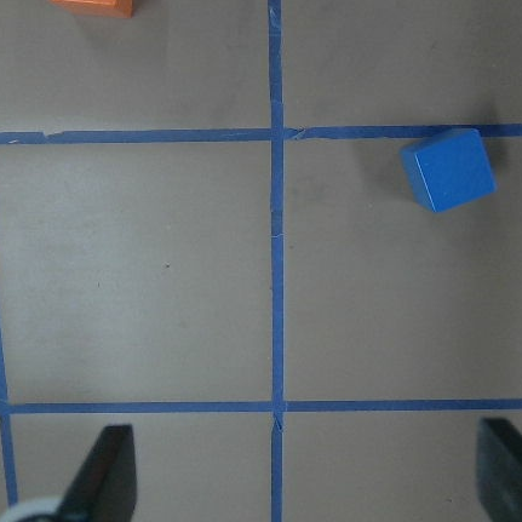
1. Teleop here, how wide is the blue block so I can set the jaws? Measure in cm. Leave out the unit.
5.6
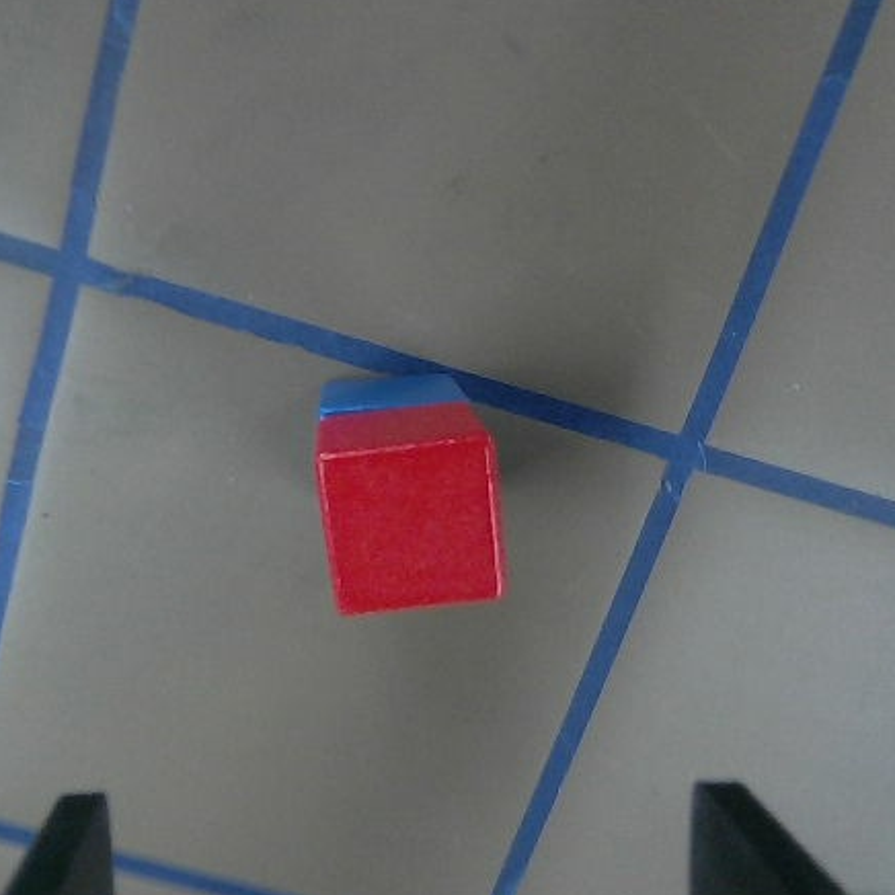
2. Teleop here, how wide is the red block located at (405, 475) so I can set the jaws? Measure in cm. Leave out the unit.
4.8
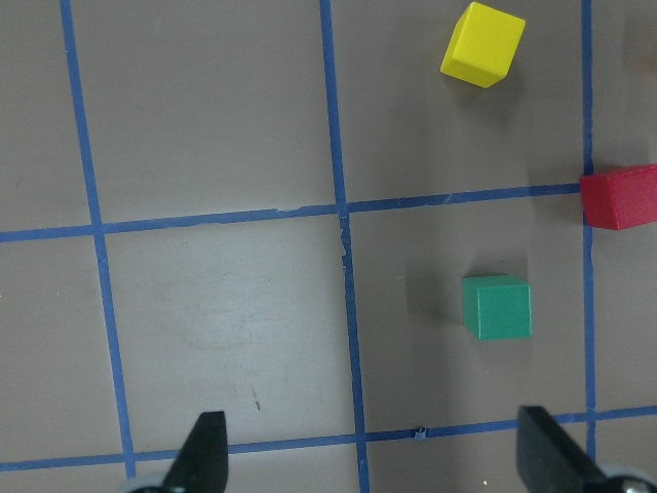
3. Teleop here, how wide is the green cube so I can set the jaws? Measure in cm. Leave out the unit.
6.4
